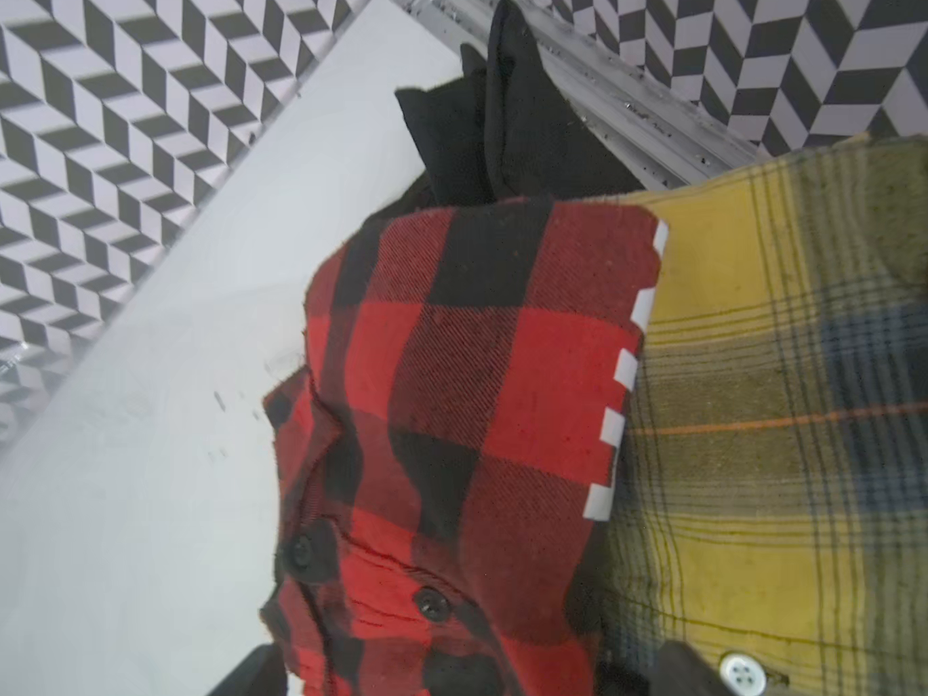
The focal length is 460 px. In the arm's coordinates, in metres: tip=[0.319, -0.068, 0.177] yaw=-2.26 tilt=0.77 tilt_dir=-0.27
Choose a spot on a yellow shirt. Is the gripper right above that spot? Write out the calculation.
Yellow shirt: at (814, 438)
Where the gripper would land: (535, 558)
Offset right in the picture ≈ 0.087 m
Offset up in the picture ≈ 0.044 m
Picture right, in the arm's axes = (cos(yaw), sin(yaw)) = (cos(-2.26), sin(-2.26)) = (-0.636, -0.772)
Picture up, in the arm's axes = (-sin(yaw), cos(yaw)) = (0.772, -0.636)
Move = offset right * picture right + offset up * picture up = 0.087 * (-0.636, -0.772) + 0.044 * (0.772, -0.636) = (-0.021, -0.095) m
Target = tip + move = (0.319, -0.068) + (-0.021, -0.095) = (0.298, -0.163) m
Length of the move = sqrt((-0.021)^2 + (-0.095)^2) = 0.097 m
Lined up (within 0.02 m)? 0.097 >= 0.02, so no
